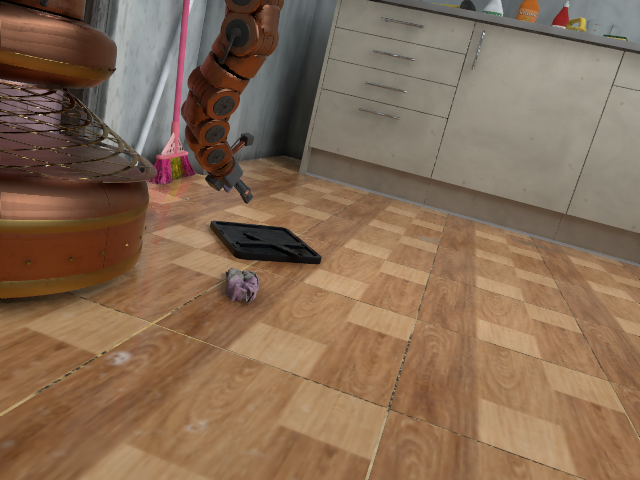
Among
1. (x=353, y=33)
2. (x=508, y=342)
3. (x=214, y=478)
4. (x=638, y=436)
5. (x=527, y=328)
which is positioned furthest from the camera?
(x=353, y=33)

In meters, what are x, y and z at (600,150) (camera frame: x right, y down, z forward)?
(1.237, -0.395, 2.370)

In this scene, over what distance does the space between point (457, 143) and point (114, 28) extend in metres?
1.58

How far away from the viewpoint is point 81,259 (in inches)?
34.00

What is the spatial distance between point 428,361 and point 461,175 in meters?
1.72

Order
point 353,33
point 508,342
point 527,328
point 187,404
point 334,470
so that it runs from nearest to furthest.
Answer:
point 334,470
point 187,404
point 508,342
point 527,328
point 353,33

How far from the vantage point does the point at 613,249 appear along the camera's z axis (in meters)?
2.49

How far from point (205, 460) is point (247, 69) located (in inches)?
26.80

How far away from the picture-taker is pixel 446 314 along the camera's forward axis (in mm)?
1245

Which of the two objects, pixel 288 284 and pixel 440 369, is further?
pixel 288 284

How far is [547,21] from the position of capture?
284.3cm

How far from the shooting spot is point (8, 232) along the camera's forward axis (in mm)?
766

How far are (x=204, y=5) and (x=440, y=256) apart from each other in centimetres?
126.8

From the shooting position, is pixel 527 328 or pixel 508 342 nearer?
pixel 508 342

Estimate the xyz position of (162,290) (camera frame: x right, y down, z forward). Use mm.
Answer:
(-296, 95, 1009)

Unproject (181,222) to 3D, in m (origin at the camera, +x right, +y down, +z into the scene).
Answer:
(-0.377, -0.048, 1.461)

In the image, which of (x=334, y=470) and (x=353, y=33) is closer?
(x=334, y=470)

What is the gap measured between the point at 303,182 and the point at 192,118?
152.1 cm

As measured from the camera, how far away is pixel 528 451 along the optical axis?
77.0 cm

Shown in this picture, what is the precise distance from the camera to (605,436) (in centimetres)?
86.4

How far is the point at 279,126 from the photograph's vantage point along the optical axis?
315.4 cm

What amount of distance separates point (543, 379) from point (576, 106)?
5.702 ft

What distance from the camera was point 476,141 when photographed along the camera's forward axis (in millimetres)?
2503
